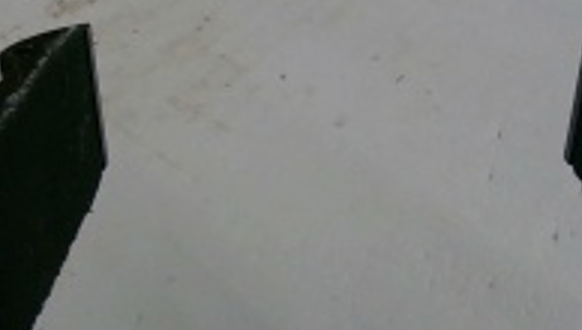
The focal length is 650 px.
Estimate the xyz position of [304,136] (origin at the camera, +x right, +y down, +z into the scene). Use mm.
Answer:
(5, -10, 231)

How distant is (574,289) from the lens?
19.2 cm

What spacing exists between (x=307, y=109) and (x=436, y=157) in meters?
0.049

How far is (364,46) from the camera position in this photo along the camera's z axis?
26.0 centimetres

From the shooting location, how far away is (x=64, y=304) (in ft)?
0.634

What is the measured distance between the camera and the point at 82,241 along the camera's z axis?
0.206 metres

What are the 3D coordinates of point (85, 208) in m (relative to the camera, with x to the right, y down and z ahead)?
(-0.032, 0.007, 0.103)

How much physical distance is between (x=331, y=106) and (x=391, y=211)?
4.9 cm

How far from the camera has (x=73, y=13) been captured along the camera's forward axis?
279 mm

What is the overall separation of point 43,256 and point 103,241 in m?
0.122

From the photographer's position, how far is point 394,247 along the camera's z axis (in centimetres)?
20.2

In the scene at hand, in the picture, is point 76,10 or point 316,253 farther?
point 76,10

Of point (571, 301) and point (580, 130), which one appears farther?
point (571, 301)

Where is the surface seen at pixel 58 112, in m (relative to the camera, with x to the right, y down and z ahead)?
(-0.034, -0.008, 0.093)

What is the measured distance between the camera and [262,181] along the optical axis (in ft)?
0.719

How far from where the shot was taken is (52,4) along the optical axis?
283 millimetres

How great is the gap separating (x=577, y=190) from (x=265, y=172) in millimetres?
102

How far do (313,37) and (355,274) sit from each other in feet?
0.355

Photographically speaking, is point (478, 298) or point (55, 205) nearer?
point (55, 205)

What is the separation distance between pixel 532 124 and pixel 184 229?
0.126 meters

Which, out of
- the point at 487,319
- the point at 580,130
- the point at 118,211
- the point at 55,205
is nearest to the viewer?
the point at 55,205

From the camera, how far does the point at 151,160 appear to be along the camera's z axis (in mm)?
226

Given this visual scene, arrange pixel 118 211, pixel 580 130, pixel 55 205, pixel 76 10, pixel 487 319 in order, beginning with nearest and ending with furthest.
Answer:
pixel 55 205, pixel 580 130, pixel 487 319, pixel 118 211, pixel 76 10
